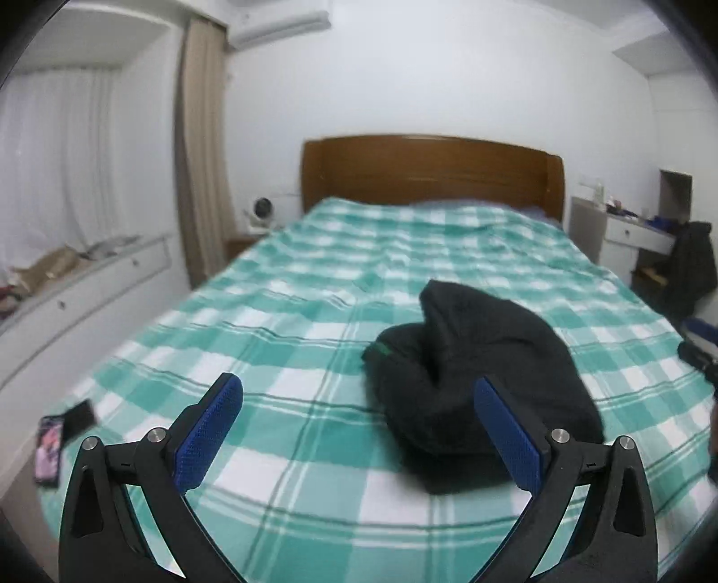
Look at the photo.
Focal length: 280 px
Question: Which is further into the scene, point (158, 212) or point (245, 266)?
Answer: The more distant is point (158, 212).

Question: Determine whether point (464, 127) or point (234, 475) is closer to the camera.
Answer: Point (234, 475) is closer.

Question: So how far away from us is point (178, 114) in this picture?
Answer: Roughly 1.34 meters.

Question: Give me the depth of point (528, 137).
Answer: Estimated at 1.42 meters.

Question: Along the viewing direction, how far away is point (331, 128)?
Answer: It's roughly 1.68 meters from the lens.

